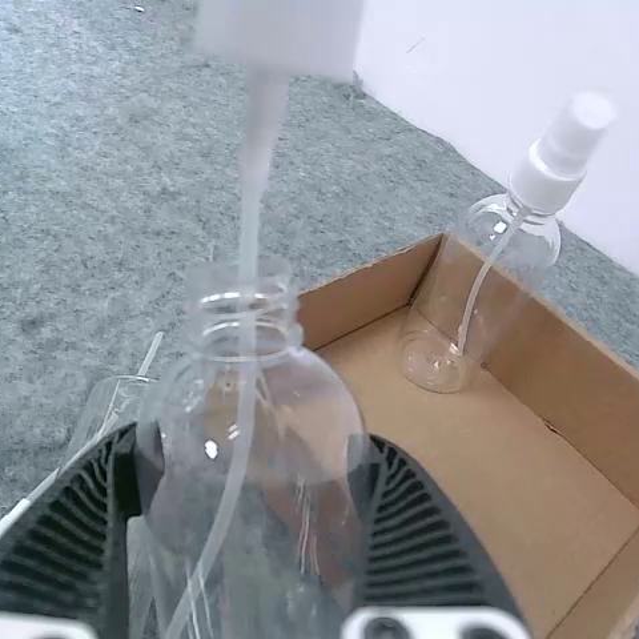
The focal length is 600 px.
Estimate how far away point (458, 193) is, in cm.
43.1
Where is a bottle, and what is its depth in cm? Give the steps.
Pixel: (495, 256)
Edges: (467, 211), (547, 268)
Size in the image = sqrt((547 - 467)^2 + (268 - 211)^2) = 98 px
True size ≈ 4.0 cm
Distance from the camera = focal length * true size / size in the image = 600 * 4.0 / 98 = 24.5 cm
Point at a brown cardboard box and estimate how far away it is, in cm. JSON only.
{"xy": [549, 453], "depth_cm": 27.5}
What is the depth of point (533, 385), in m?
0.286
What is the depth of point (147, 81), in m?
0.423
